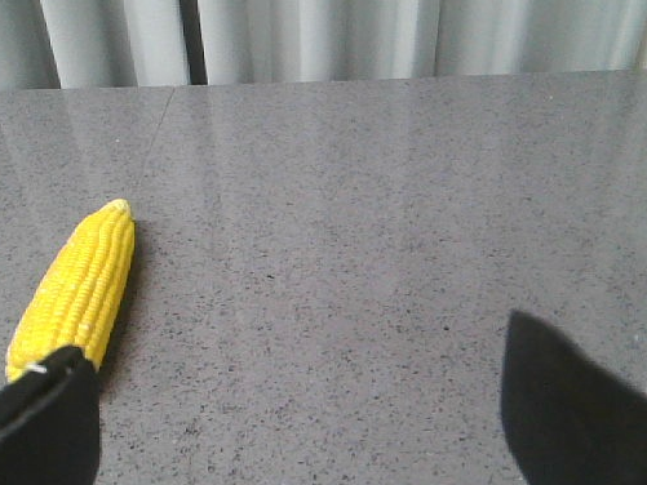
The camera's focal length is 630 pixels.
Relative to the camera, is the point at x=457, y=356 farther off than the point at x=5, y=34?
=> No
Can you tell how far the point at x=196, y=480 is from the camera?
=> 322 millimetres
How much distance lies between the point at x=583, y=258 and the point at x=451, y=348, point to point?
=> 139 millimetres
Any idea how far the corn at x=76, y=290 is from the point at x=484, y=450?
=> 242 millimetres
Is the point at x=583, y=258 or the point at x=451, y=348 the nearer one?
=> The point at x=451, y=348
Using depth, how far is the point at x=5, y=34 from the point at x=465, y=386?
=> 636 millimetres
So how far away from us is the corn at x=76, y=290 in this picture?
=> 370 millimetres
